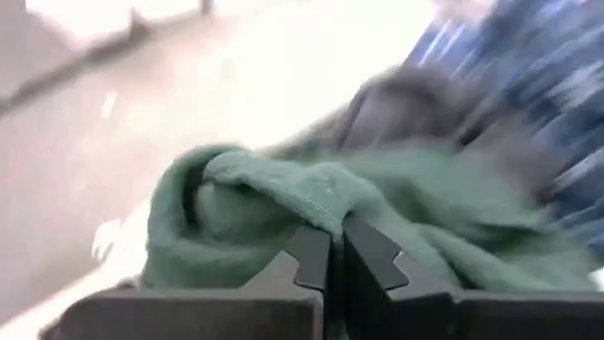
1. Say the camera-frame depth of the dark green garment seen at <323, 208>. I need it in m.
It's 0.094 m away.
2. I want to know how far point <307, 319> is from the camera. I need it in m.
Roughly 0.035 m from the viewpoint.
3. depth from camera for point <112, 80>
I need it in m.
Close to 1.562 m.
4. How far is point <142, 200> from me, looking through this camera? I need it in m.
It's 1.349 m away.
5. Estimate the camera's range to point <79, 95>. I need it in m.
I'd estimate 1.553 m.
